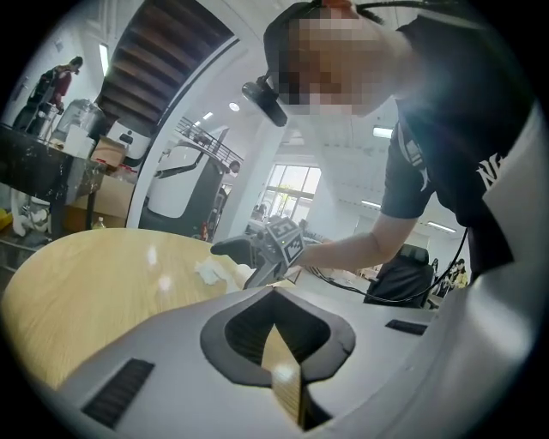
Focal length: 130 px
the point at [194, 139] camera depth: 5.14 m
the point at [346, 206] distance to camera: 5.16 m
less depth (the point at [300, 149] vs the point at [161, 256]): the point at [161, 256]
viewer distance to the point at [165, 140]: 0.72 m
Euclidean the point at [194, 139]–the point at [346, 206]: 7.81 m
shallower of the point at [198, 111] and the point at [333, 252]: the point at [333, 252]
